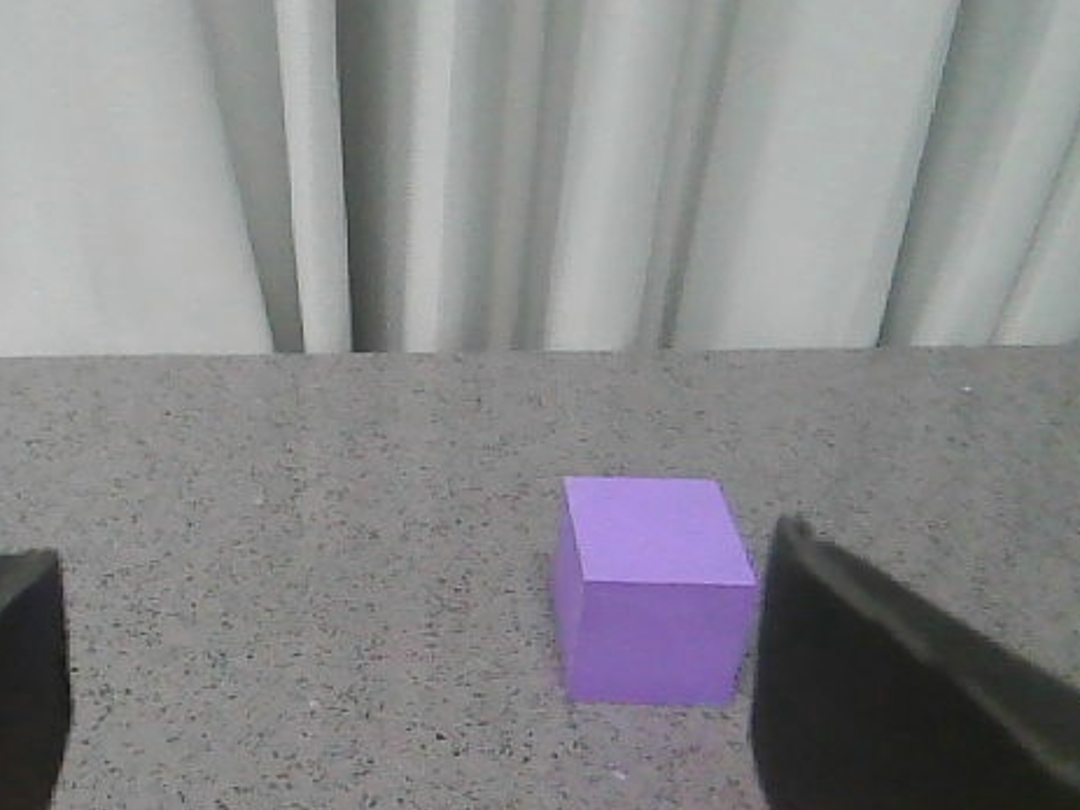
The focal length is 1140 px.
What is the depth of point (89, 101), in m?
0.572
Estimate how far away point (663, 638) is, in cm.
41.0
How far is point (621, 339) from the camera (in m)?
0.662
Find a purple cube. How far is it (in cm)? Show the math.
Pixel: (651, 575)
Opposite edges: (651, 701), (657, 479)
Span in pixels = sqrt((657 - 651)^2 + (701 - 479)^2) = 222 px
Real span ≈ 8.2 cm
Depth = focal length * real span / span in pixels = 1140 * 8.2 / 222 = 42.1 cm
